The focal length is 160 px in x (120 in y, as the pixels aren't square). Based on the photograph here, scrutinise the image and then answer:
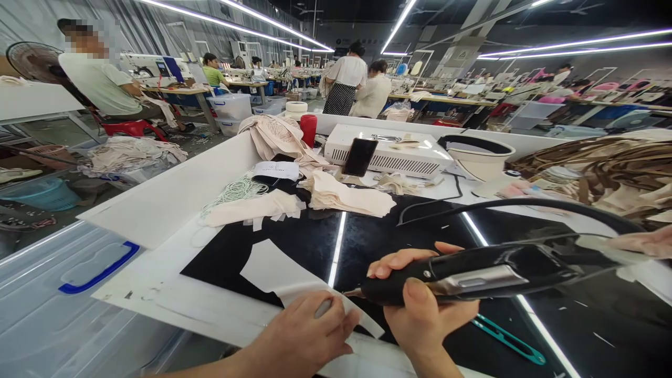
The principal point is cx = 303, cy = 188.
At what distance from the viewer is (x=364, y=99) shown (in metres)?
2.153

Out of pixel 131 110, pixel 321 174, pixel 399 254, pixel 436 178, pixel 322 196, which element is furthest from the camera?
pixel 131 110

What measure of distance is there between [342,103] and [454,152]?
195.4cm

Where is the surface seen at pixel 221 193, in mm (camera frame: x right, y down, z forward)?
(-225, 17, 446)

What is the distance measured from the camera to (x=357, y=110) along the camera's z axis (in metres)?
2.232

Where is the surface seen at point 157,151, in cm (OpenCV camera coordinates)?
(-116.2, -39.6, 129.1)

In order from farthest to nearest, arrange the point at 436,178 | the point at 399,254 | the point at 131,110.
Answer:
the point at 131,110
the point at 436,178
the point at 399,254

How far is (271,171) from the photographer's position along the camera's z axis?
48.8 centimetres

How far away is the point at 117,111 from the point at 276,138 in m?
2.118

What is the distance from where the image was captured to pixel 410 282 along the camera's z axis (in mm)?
131

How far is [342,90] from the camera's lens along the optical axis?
1907 millimetres

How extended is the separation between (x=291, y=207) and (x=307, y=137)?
1.345 ft

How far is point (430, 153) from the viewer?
1.688 feet

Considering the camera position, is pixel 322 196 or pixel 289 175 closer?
pixel 322 196

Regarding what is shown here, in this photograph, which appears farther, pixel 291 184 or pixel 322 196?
pixel 291 184

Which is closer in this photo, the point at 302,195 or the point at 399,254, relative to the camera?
the point at 399,254

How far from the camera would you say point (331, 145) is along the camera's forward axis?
553 mm

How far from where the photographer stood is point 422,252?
16.8 cm

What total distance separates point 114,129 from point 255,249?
2232 millimetres

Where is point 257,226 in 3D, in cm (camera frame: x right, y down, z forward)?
(-10.3, 11.0, 36.2)

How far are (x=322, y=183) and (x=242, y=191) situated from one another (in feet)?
0.737

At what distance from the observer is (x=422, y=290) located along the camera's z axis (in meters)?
0.126

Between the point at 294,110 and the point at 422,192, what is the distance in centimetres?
61.9
